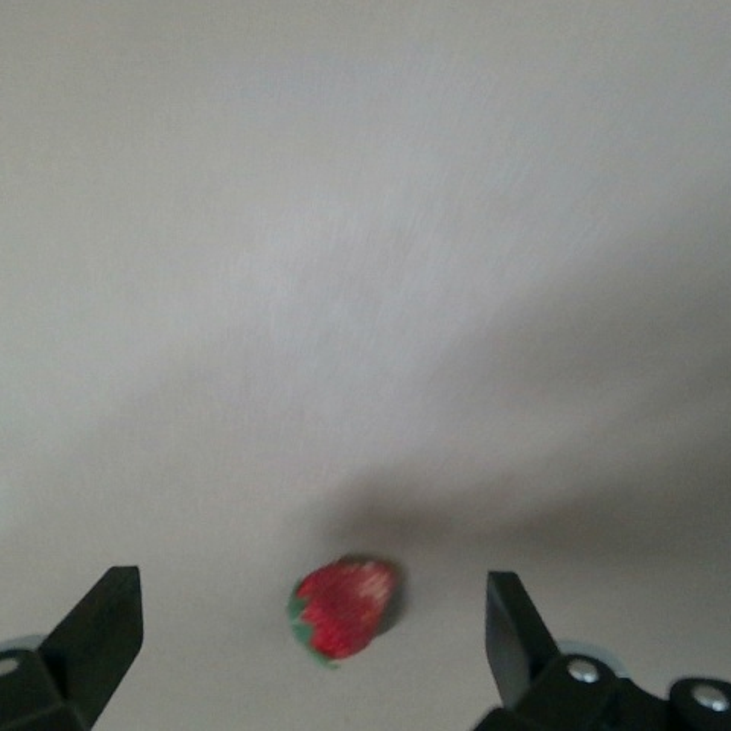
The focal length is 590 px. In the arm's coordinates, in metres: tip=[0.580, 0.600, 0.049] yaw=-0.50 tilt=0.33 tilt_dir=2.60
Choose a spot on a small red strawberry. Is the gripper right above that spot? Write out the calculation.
Small red strawberry: pixel (341, 605)
Going straight down, the gripper lands at: (373, 518)
Offset right in the image ≈ -0.005 m
Offset up in the image ≈ -0.024 m
Image right, in the arm's axes = (cos(yaw), sin(yaw)) = (cos(-0.50), sin(-0.50)) = (0.878, -0.479)
Image up, in the arm's axes = (-sin(yaw), cos(yaw)) = (0.479, 0.878)
Move = offset right · image right + offset up · image up = -0.005 · (0.878, -0.479) + (-0.024) · (0.479, 0.878) = (-0.016, -0.019) m
New position = tip + move = (0.580, 0.600) + (-0.016, -0.019) = (0.564, 0.581) m
Length of the move = √((-0.016)² + (-0.019)²) = 0.025 m
Lined up (within 0.02 m)? 0.025 ≥ 0.02, so no
